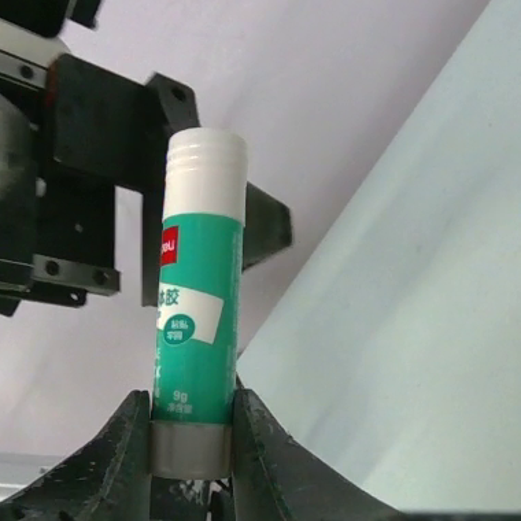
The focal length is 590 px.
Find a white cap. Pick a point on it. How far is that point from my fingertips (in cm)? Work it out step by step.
Where the fingertips would meet: at (191, 399), depth ≈ 14.9 cm
White cap: at (207, 167), depth ≈ 13.6 cm
Forward = object depth - fingertip depth = 13.6 - 14.9 = -1.3 cm
Right of the fingertips ≈ 0.4 cm
Down from the fingertips ≈ -5.5 cm
Straight-line distance = √(forward² + right² + down²) = √((-1.3)² + 0.4² + (-5.5)²) = 5.7 cm
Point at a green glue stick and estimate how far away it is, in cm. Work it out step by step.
Location: (203, 225)
Edges: (188, 479), (209, 129)
Apparent size = √((209 - 188)² + (479 - 129)²) = 351 px
Physical size ≈ 8.0 cm
Distance from the camera = focal length · physical size / apparent size = 590 · 8.0 / 351 = 13.4 cm
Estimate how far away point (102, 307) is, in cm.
74.3
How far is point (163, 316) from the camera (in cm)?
13.6
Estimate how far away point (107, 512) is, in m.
0.075
